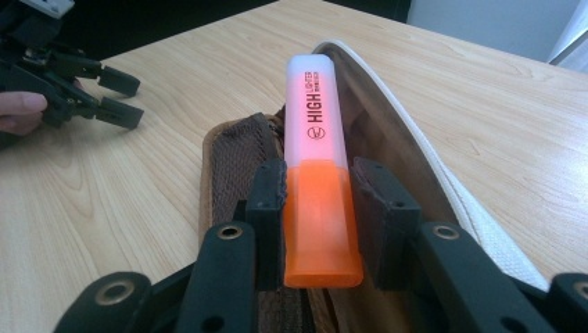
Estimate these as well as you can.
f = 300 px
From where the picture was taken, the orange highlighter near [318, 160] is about 0.112 m away.
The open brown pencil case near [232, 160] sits 0.213 m from the camera.
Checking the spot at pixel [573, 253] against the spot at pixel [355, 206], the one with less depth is the spot at pixel [355, 206].
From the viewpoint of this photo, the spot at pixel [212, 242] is 0.066 m away.
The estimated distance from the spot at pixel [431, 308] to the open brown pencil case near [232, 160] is 0.168 m.
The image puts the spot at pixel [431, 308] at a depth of 0.066 m.
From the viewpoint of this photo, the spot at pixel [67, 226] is 0.238 m away.
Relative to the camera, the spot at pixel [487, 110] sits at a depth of 0.314 m.
